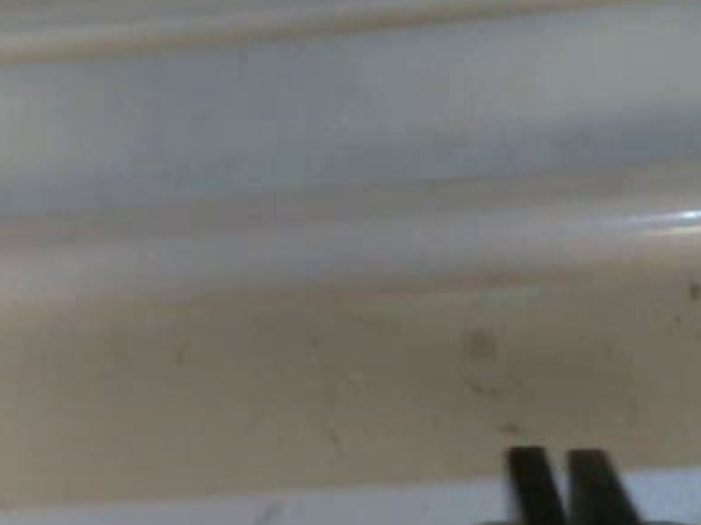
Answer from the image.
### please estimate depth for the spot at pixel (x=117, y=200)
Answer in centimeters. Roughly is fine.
36

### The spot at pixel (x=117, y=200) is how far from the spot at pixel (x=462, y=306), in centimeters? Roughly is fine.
12

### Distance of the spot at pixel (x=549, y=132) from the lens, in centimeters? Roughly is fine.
35

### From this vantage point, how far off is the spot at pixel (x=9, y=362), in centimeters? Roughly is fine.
34

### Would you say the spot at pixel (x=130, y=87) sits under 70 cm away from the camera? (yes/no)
yes

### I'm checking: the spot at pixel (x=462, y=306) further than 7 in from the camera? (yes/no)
yes

